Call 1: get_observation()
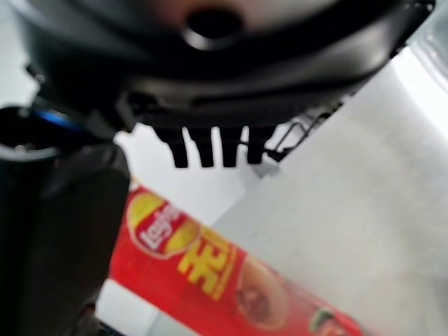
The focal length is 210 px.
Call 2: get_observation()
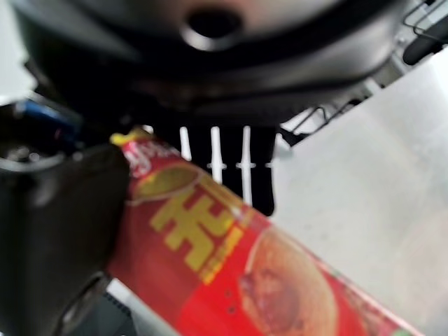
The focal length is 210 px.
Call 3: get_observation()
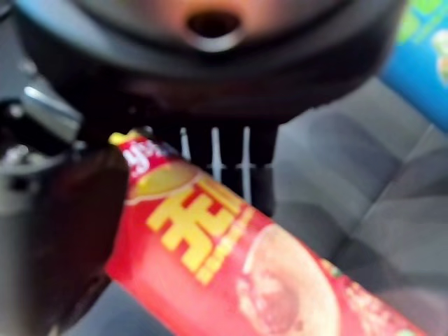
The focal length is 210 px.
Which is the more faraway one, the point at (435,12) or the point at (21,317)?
point at (435,12)
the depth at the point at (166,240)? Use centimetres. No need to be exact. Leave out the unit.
8
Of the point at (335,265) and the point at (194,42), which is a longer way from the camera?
point at (335,265)
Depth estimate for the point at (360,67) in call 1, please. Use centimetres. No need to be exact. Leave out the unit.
5
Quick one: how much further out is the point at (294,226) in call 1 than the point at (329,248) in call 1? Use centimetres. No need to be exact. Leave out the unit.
12
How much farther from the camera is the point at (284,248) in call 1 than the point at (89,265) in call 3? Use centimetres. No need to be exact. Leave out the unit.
28
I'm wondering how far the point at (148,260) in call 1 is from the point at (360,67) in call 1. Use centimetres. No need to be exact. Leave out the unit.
15
